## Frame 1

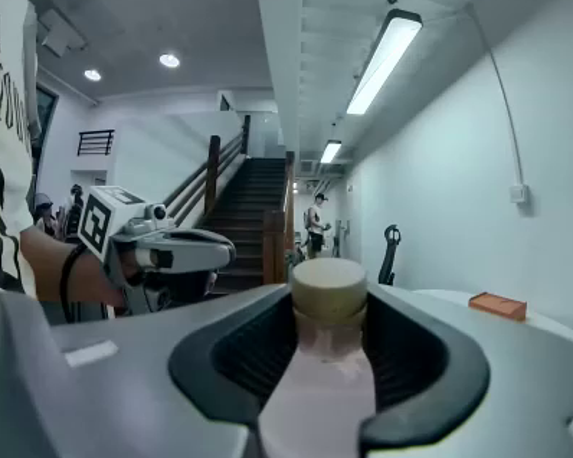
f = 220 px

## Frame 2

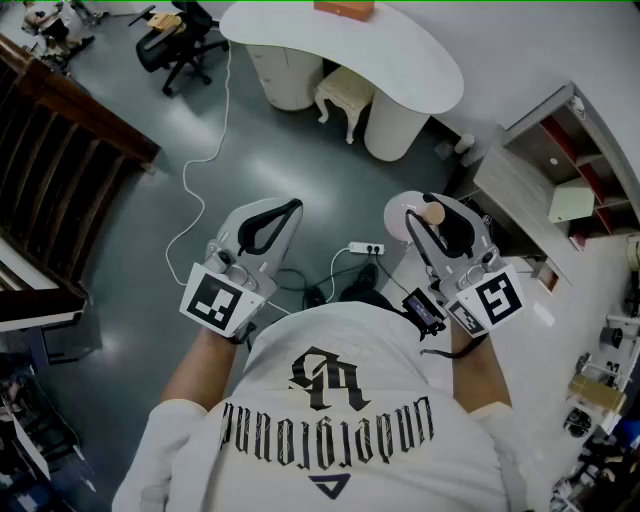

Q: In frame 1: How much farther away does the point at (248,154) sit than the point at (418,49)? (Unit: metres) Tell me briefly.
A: by 4.69 meters
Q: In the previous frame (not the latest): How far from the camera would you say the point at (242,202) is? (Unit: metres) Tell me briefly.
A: Maybe 4.04 meters.
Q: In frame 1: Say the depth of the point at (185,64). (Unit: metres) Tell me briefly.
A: Looks like 4.50 meters.
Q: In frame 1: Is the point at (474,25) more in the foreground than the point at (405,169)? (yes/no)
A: yes
